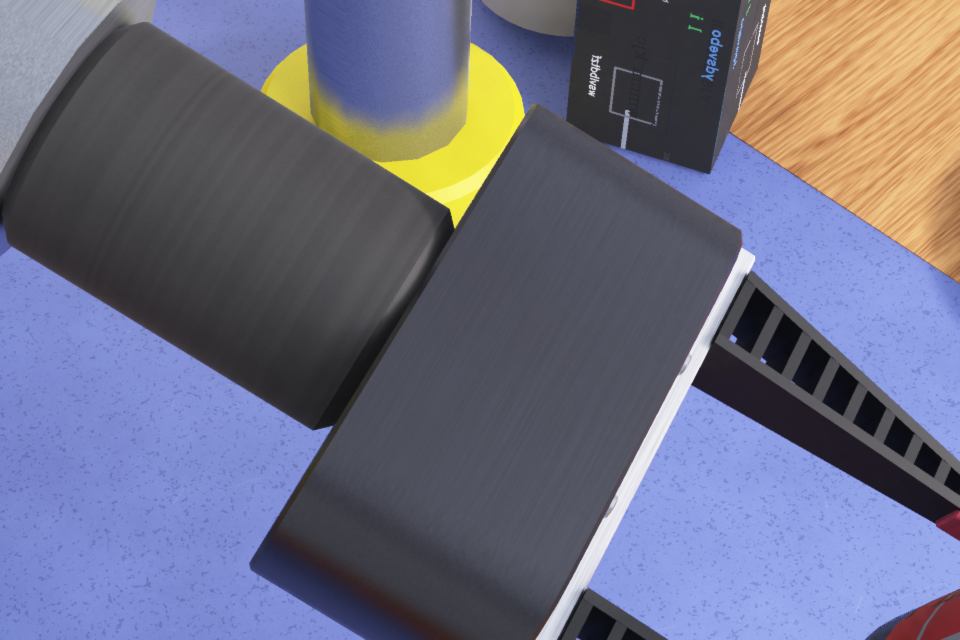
Prompt: Taking the surface at column 418, row 588 as the reference, how far behind it is the surface at column 726, row 58 in depth? Reply in plain English.
Response: Just about 15.6 in.

Prompt: From this vantage point, how far off is the surface at column 428, row 5? Reply in plain English.
Response: Maybe 26.5 in.

Prompt: Could you figure out which of the surface at column 451, row 62 and the surface at column 611, row 209 is farther away? Reply in plain English.
Response: My answer is the surface at column 451, row 62.

Prompt: Say the depth of the surface at column 653, row 74. Reply in plain English.
Response: It's roughly 29.5 in from the lens.

Prompt: What's the depth of the surface at column 25, row 389 in this frame? Reply in plain English.
Response: About 27.4 in.

Prompt: Give me the direct distance from the surface at column 25, row 389 to the surface at column 653, row 74. Reply in plain English.
Response: It comes to 11.0 in.

